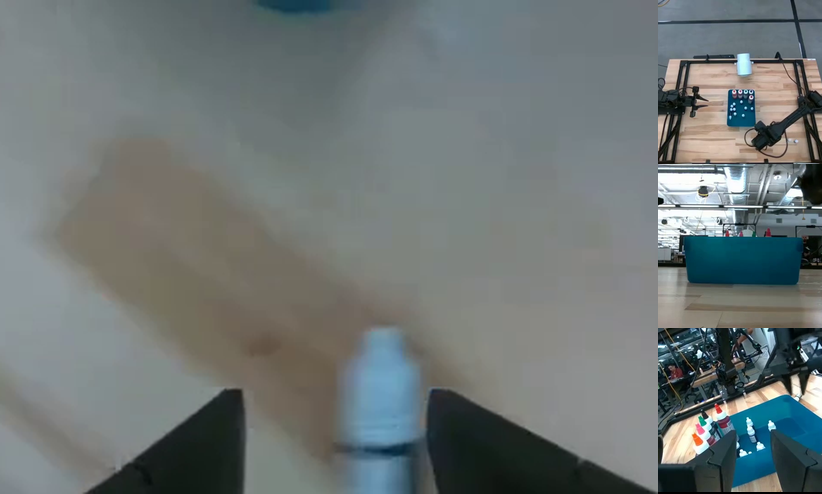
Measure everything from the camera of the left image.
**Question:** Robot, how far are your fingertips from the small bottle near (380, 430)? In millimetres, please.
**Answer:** 24 mm

